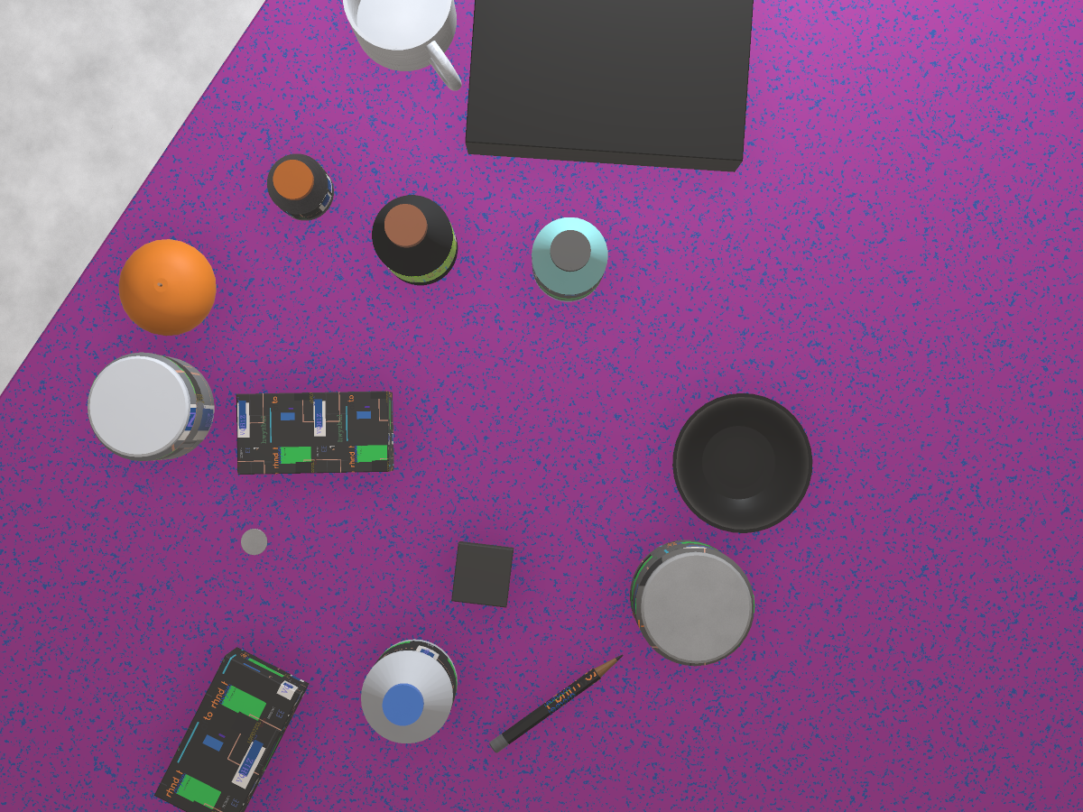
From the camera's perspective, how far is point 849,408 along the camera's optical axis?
2080 millimetres

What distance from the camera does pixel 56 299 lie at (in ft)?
9.125

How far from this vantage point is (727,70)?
6.551 feet

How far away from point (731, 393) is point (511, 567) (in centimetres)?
22.5

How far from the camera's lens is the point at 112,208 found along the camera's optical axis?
9.128 ft

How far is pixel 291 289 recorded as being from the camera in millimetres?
2081

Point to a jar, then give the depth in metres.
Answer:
(691, 603), 1.926 metres

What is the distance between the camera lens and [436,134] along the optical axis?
81.99 inches

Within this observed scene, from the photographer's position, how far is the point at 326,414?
2010mm

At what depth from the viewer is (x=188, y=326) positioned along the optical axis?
203.3cm

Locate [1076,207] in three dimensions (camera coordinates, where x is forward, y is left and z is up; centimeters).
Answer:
(208.2, -42.9, 15.9)

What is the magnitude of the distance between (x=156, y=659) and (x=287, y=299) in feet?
1.004

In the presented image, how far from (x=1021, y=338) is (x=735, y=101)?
308mm

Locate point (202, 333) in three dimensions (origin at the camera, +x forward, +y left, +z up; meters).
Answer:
(2.081, 0.272, 0.058)

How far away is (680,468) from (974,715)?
1.016ft
